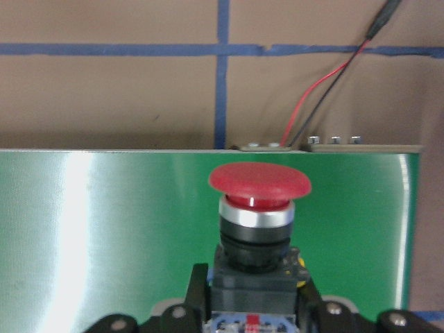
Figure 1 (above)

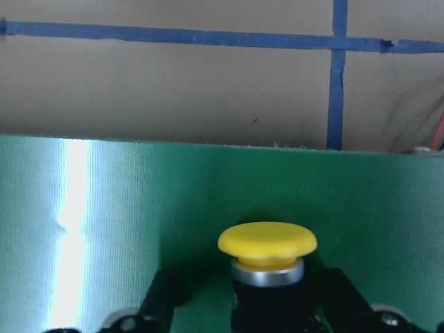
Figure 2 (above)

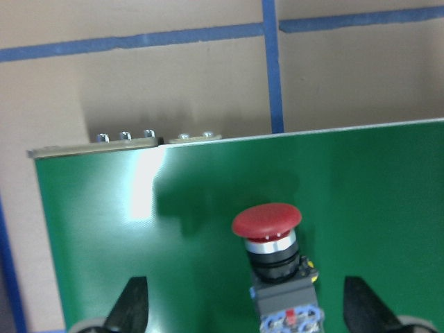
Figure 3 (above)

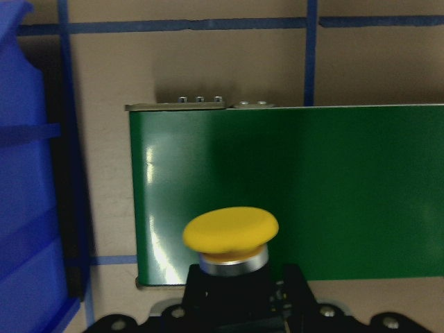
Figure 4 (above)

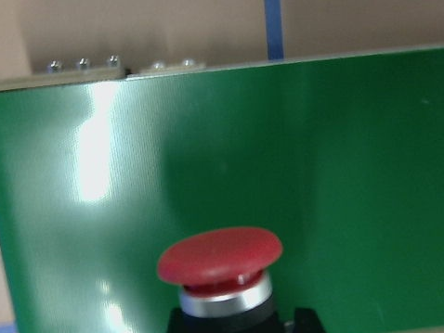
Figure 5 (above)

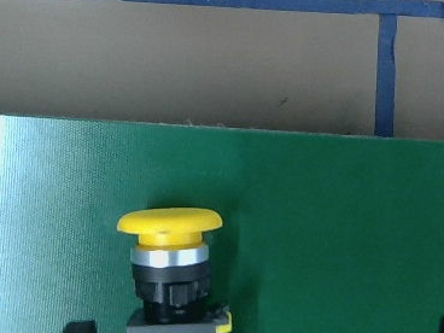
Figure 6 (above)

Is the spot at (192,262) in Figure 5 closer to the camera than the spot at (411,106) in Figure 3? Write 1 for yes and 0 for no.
1
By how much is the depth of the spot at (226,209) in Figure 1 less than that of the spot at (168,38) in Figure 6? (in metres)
0.171
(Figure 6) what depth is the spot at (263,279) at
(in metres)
0.229
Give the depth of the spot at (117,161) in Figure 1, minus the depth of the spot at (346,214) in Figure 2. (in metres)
0.063
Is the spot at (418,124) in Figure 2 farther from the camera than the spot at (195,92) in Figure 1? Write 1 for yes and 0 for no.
0
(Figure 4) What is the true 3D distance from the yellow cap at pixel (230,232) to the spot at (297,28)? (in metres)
0.255
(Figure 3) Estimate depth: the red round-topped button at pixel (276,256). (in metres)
0.190
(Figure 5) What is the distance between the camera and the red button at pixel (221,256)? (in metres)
0.142
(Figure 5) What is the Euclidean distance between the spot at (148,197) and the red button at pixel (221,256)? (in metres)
0.083
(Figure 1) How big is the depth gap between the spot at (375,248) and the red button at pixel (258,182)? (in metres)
0.090
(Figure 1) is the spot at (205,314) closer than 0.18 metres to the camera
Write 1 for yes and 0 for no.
1
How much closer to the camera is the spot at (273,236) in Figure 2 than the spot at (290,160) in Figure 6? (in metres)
0.101
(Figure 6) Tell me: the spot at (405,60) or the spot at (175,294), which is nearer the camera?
spot at (175,294)
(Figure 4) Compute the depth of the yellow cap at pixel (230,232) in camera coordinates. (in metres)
0.131
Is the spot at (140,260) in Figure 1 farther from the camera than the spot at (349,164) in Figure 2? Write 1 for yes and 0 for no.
1
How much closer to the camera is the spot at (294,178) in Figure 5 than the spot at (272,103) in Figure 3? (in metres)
0.044
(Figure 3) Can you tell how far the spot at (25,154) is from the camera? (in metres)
0.263
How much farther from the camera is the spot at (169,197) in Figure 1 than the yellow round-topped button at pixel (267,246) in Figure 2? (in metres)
0.093
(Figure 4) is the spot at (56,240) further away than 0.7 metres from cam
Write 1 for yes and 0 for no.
0
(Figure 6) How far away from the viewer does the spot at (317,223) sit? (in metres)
0.230
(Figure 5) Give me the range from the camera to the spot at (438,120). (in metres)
0.217
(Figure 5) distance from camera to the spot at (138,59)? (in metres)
0.273
